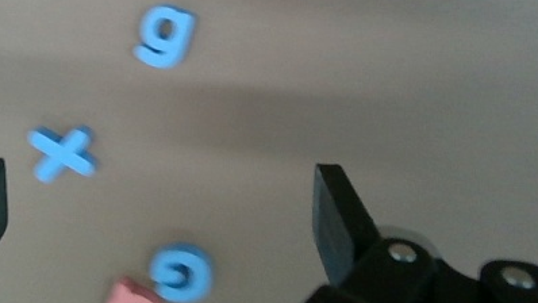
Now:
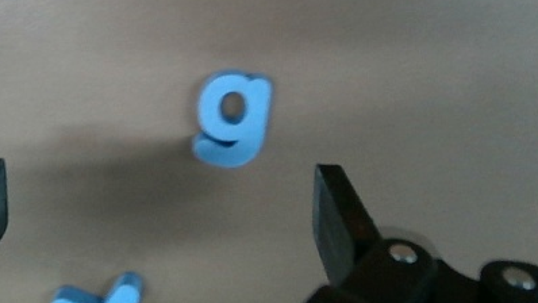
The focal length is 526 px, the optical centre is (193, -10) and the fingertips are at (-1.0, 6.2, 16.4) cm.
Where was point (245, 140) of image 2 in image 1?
[172, 51]
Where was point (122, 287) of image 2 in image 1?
[76, 133]
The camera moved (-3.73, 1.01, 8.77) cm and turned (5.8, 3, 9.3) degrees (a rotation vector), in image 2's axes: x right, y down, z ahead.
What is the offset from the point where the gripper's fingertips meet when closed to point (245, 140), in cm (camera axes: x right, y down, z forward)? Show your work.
Match in image 1: (172, 51)
Lens distortion: small
With the camera's turn undone = (172, 51) rotated by (-5.8, -3, -9.3) degrees = (159, 111)
Disparity in x = 159 - 245 = -86 px
Pixels from centre = 159 - 193 = -34 px
Depth = (focal length * move right - pixels from centre * move ahead) / disparity = (526 * (-3.73) - (-34) * 8.77) / (-86) = (-1961.98 - (-298.18)) / (-86) = -1663.8 / (-86) = 19.3 cm
Right of the camera = (x - centre x) * depth / focal length = (245 - 193) * 19.3 / 526 = 1.9 cm
Down from the camera = (y - centre y) * depth / focal length = (140 - (-10)) * 19.3 / 526 = 5.5 cm
Offset = (right, down, depth) - fingertips = (1.9, 5.5, 19.3) - (-1.0, 6.2, 16.4) = (2.9, -0.7, 2.9) cm
Between the fingers? no
